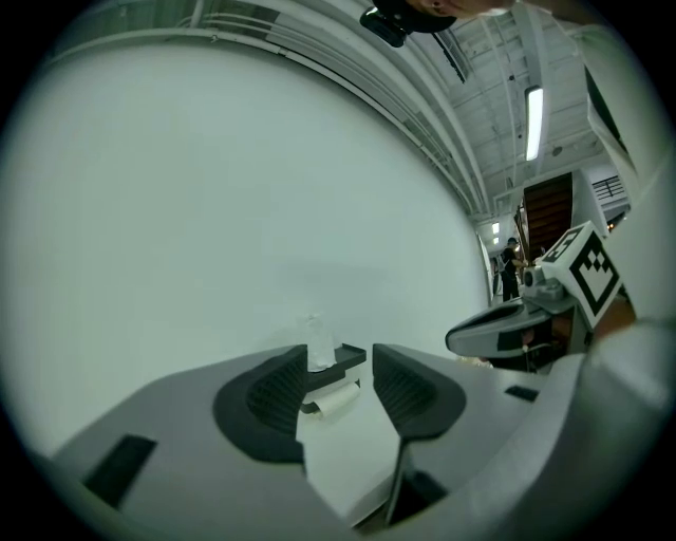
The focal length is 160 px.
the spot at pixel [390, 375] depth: 8.9 centimetres
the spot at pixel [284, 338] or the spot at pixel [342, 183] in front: The spot at pixel [284, 338]
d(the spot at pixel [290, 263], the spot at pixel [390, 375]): 30.6 centimetres
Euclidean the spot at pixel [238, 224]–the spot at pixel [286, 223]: 11.1 centimetres
